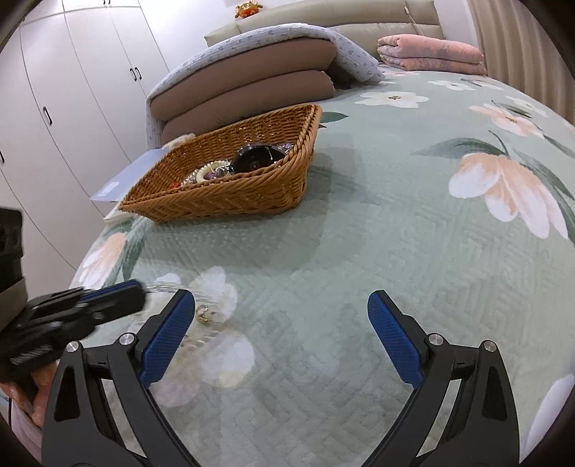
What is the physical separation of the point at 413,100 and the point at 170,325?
596 mm

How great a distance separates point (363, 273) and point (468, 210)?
0.407 ft

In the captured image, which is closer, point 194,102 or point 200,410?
point 200,410

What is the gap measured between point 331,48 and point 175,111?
1.780 feet

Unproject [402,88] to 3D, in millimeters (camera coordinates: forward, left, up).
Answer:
(499, -372, 432)

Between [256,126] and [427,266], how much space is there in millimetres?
295

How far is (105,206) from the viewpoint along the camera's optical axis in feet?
3.242

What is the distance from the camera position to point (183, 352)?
145 millimetres

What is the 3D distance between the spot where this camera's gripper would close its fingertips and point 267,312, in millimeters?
35

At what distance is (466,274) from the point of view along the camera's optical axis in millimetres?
116

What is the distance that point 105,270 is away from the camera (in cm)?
27.2

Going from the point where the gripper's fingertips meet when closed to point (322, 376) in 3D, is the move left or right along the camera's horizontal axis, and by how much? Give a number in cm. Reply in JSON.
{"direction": "right", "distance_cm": 2.3}

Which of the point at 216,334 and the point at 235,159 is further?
the point at 235,159

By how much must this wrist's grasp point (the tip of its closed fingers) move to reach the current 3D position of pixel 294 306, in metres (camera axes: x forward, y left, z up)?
(0.022, -0.008, -0.017)

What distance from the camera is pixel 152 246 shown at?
269mm

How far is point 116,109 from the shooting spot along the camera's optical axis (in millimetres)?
1027

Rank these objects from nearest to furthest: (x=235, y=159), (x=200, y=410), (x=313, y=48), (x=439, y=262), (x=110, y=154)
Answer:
(x=200, y=410), (x=439, y=262), (x=235, y=159), (x=313, y=48), (x=110, y=154)

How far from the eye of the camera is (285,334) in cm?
13.7

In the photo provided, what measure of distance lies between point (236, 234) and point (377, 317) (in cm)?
16.4

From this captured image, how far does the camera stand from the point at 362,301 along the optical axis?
13.6cm

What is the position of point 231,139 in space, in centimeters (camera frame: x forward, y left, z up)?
(33.8, 8.1, 14.9)

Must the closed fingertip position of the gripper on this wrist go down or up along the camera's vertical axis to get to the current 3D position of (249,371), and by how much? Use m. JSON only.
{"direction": "down", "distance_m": 0.057}

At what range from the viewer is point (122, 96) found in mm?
1055

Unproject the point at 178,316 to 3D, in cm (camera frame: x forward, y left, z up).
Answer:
(9.1, 4.9, -4.1)

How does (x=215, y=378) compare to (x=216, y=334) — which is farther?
(x=216, y=334)

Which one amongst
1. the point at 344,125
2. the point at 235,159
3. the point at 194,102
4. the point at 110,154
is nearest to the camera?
the point at 235,159

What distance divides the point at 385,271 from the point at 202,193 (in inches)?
6.39
